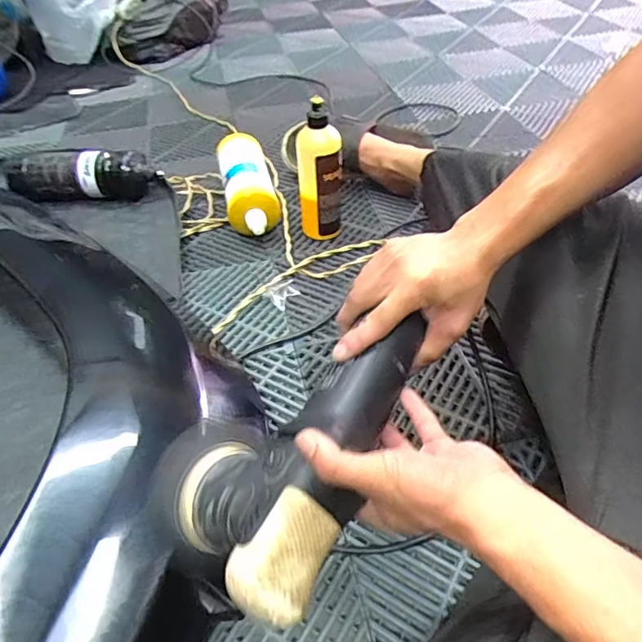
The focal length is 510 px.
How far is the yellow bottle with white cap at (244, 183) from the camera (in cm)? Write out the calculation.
Edges: (234, 132), (259, 236)
Real size: about 18.1 cm
Size in the image = sqrt((259 - 234)^2 + (236 - 132)^2) = 107 px
Depth = focal length * real size / size in the image = 510 * 18.1 / 107 = 86.3 cm
